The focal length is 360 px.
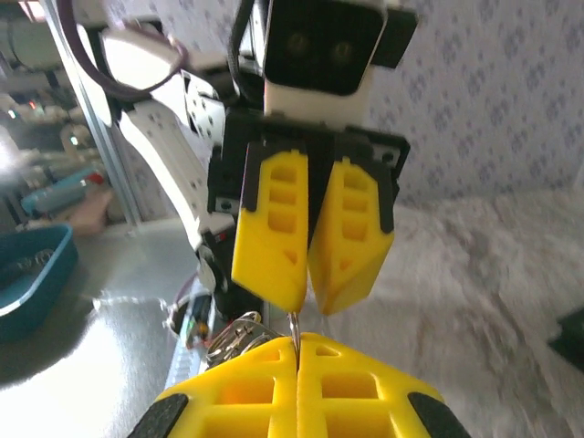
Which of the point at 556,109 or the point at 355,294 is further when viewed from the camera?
the point at 556,109

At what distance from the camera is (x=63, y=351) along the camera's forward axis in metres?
0.498

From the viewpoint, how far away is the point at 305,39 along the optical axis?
0.135 m

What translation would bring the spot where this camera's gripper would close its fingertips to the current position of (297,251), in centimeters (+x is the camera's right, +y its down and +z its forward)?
(0.0, -2.4, 3.2)

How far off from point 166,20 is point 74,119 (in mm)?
668

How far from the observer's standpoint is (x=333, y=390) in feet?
0.239

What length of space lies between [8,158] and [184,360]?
105.3 centimetres

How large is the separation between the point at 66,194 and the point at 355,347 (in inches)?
30.67

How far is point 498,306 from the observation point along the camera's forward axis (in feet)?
1.631

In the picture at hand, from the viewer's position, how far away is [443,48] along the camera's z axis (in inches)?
25.67

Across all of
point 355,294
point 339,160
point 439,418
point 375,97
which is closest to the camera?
point 439,418

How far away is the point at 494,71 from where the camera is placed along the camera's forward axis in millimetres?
678

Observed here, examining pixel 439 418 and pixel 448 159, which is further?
pixel 448 159

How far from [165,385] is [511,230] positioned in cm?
62.0

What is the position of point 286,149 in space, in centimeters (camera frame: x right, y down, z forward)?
(-0.3, -3.1, 15.5)

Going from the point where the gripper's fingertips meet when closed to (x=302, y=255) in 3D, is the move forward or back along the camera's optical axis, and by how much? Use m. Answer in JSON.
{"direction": "forward", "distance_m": 0.032}

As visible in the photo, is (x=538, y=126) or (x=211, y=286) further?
(x=538, y=126)

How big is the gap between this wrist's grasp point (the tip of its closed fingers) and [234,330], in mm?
416

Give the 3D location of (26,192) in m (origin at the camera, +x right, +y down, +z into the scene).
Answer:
(-0.838, -0.086, 1.106)

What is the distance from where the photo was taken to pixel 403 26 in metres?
0.136

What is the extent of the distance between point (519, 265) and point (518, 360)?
0.191 meters

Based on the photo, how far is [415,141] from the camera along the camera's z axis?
74.2 centimetres

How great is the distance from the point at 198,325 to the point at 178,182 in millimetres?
210

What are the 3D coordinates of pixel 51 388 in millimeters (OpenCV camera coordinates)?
(-308, 215, 450)

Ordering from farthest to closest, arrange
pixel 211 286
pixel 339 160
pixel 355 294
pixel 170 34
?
1. pixel 170 34
2. pixel 211 286
3. pixel 339 160
4. pixel 355 294

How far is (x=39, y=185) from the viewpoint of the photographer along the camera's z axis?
1.098 m

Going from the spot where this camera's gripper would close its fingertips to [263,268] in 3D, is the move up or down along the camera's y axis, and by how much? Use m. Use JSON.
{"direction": "up", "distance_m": 0.018}
